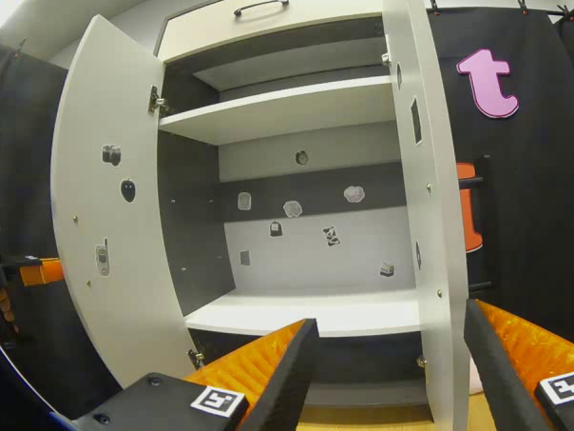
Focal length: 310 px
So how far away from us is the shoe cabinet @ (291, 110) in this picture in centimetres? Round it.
60 cm
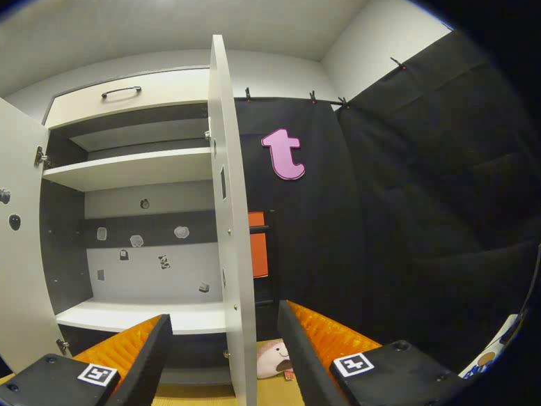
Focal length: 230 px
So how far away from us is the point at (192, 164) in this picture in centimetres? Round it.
57 cm
